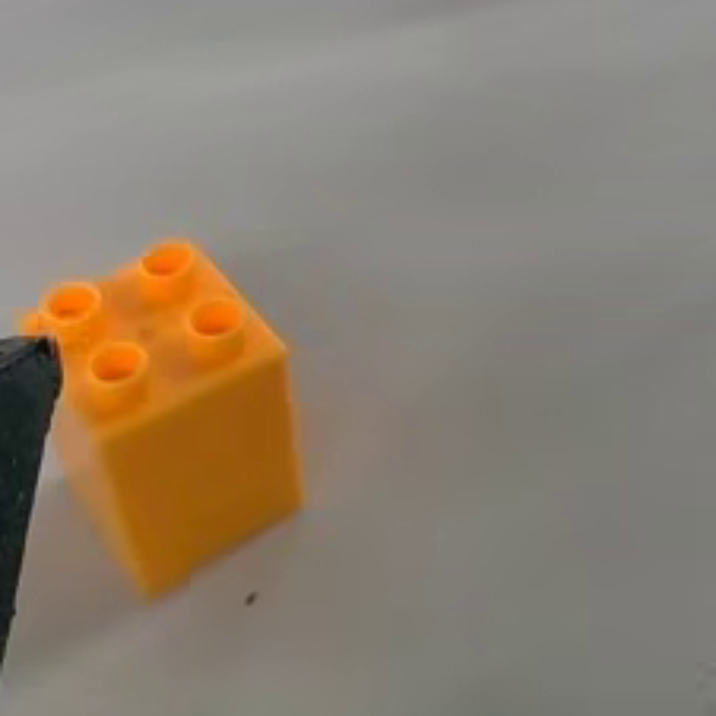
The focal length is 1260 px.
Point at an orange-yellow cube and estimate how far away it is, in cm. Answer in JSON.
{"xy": [179, 410], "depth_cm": 17.6}
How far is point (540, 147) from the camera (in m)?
0.271
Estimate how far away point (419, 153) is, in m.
0.272
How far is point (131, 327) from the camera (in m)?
0.184
